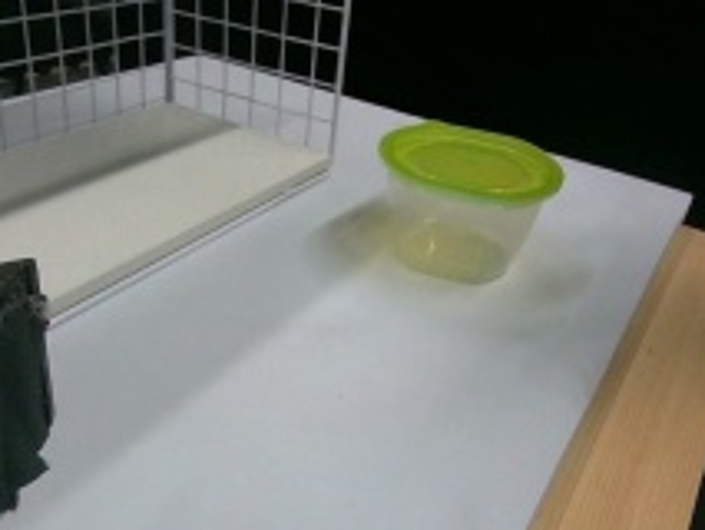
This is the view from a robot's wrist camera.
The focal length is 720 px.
[request] Find the distance between point [147, 289] and point [613, 422].
[A] 0.138 m [B] 0.242 m [C] 0.424 m [D] 0.079 m
[reply] B
[request] Which would the camera see as farther away: point [342, 203] or point [570, 379]?
[A] point [570, 379] [B] point [342, 203]
[reply] B
[request] Next: point [504, 167] or point [613, 422], which is closer to the camera?
[A] point [613, 422] [B] point [504, 167]
[reply] A
[request] Which of point [239, 147] and point [451, 352] is at the greater distance from the camera?
[A] point [239, 147] [B] point [451, 352]
[reply] A
[request] Find the depth of point [147, 289].
[A] 0.778 m [B] 0.365 m [C] 0.171 m
[reply] B
